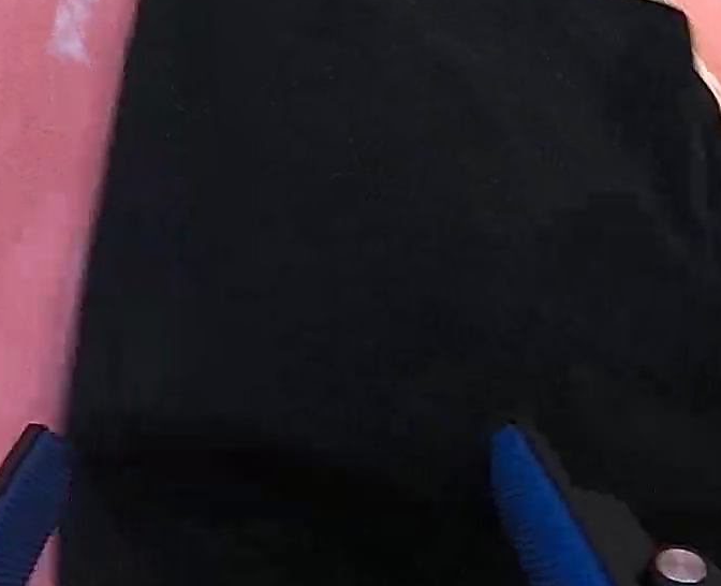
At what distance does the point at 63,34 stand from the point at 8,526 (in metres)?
0.172

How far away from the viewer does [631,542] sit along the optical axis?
8.2 cm

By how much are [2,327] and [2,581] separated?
92mm

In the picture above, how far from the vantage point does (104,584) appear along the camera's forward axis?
13.2 centimetres

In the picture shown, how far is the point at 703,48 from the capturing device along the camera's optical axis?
34.1 cm

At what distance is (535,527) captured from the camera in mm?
98

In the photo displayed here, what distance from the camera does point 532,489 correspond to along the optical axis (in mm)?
103

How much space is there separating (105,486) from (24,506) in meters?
0.048

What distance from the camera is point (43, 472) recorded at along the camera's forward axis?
98mm

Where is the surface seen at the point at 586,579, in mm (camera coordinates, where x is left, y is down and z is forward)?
(-30, 37, 78)

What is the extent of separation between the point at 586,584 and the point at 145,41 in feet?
0.603

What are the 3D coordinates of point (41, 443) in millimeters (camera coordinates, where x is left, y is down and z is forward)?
(53, 26, 101)

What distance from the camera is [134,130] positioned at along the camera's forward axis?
17.0 cm

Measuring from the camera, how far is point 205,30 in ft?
0.620

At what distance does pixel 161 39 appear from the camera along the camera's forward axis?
0.612 feet

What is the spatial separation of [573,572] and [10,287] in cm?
14.6

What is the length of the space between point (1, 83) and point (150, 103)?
5.7 cm

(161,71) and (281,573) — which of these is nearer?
(281,573)

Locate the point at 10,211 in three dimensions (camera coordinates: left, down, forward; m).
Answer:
(0.096, -0.022, 0.165)
